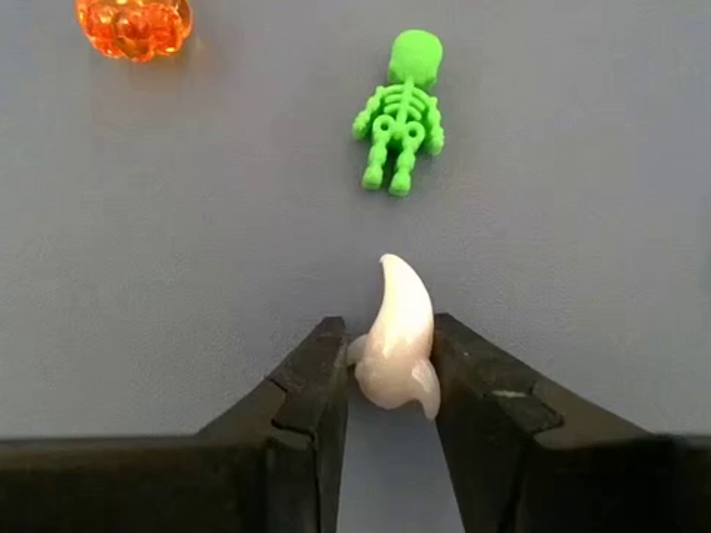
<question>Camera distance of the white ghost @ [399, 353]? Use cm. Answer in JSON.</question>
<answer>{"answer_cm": 10}</answer>
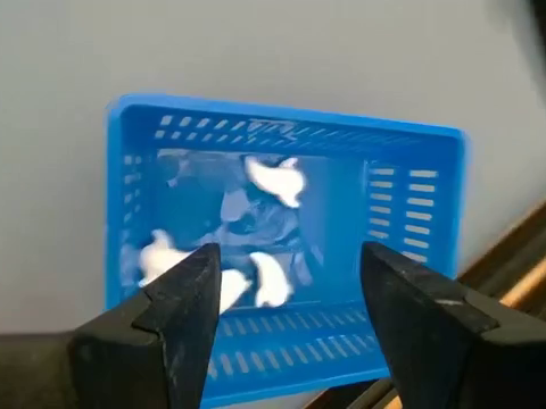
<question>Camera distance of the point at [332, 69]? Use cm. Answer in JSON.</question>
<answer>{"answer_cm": 21}</answer>
